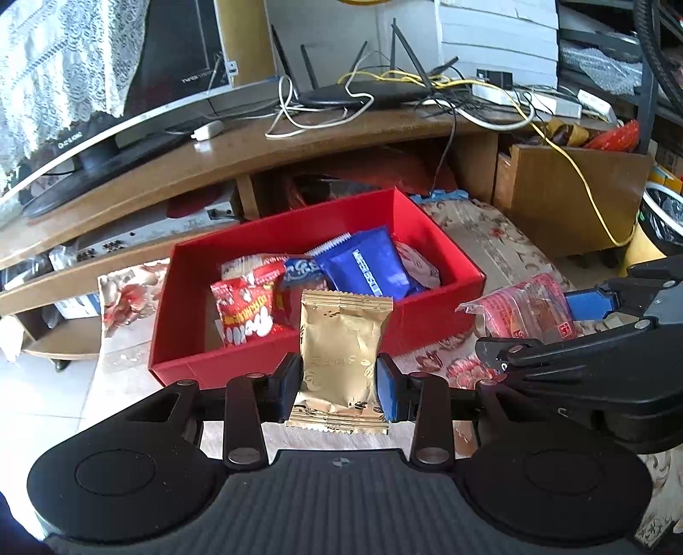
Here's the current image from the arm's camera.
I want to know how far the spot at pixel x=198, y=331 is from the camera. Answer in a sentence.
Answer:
I'd say 31.4 centimeters.
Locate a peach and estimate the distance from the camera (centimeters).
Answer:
I can't spot any peach.
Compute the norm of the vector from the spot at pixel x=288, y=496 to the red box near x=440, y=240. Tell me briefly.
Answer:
Looks like 28.4 centimeters.
